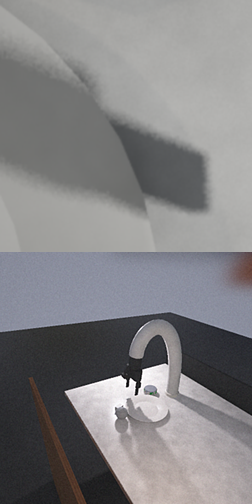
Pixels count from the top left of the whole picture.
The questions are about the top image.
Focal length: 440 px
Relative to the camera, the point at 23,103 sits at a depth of 159 millimetres.
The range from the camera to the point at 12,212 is 173 millimetres.
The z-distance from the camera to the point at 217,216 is 170 millimetres.
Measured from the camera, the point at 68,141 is 157 millimetres away.
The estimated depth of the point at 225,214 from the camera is 170 millimetres.
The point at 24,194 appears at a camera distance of 169 millimetres.
